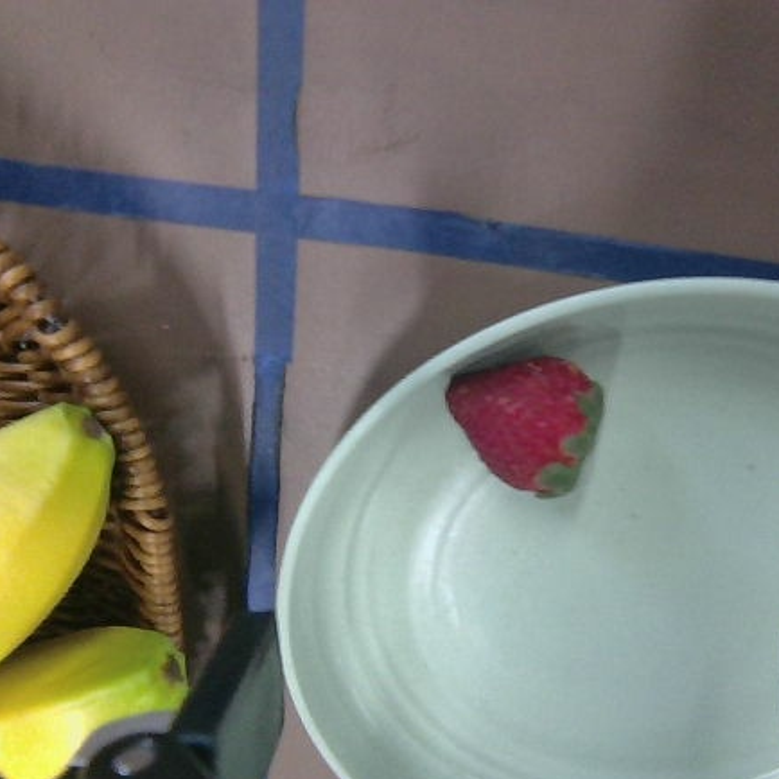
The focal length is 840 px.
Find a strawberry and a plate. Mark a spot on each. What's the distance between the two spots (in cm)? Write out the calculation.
Strawberry: pixel (530, 413), depth ~ 18.1 cm
Plate: pixel (533, 677), depth ~ 24.3 cm
Gap across the image ~ 7.5 cm
Depth gap = 24.3 - 18.1 = 6.2 cm
Straight-line distance = sqrt(gap across the image**2 + depth gap**2) = sqrt(7.5**2 + 6.2**2) = 9.7 cm
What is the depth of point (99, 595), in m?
0.229
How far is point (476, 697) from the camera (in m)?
0.247
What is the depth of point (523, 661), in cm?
24.0
